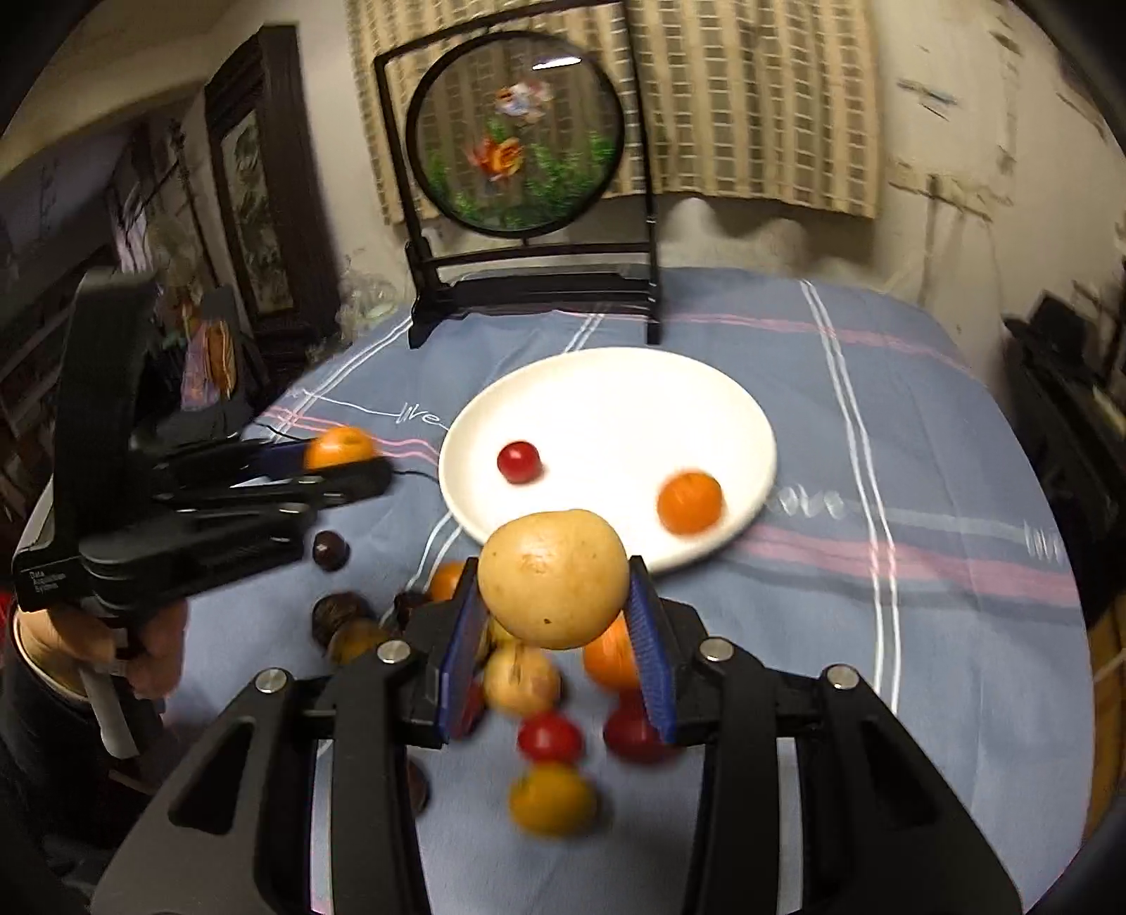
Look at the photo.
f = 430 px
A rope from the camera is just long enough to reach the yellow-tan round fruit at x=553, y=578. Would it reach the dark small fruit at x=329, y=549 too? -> no
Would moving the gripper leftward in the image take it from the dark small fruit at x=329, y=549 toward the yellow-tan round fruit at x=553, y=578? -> no
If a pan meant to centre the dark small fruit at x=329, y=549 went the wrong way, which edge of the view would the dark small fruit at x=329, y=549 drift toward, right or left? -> left
